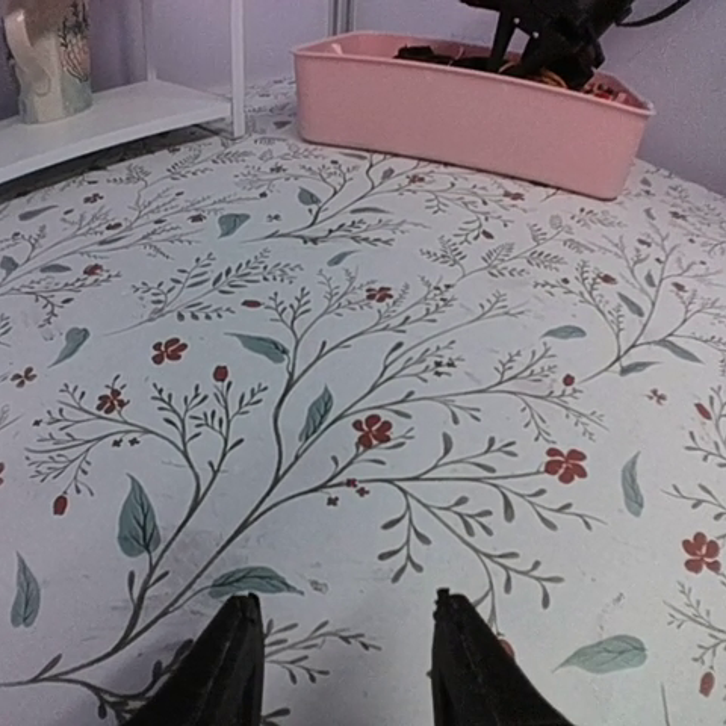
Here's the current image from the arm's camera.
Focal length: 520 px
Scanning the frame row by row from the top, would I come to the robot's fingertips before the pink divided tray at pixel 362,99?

no

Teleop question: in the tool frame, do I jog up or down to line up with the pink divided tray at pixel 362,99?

up

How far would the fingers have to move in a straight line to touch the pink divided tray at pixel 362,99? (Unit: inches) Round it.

15 in

